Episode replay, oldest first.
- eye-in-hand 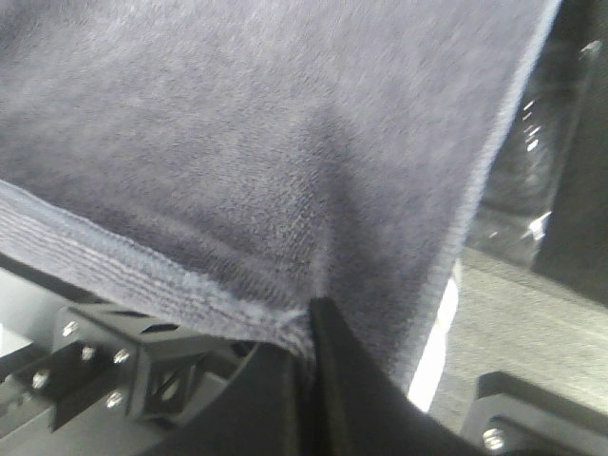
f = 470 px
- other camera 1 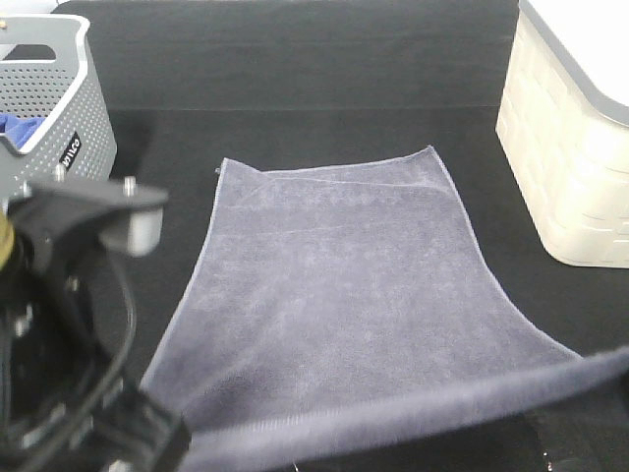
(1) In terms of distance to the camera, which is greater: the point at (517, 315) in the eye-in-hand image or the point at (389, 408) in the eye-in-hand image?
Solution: the point at (517, 315) in the eye-in-hand image
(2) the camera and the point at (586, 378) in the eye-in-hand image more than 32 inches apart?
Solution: yes
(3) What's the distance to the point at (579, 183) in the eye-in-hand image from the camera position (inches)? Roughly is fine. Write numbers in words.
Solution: ten inches
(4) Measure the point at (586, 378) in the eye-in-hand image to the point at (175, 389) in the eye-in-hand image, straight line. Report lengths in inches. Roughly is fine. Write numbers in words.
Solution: forty-two inches
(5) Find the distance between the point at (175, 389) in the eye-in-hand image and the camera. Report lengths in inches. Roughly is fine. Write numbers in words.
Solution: fifteen inches
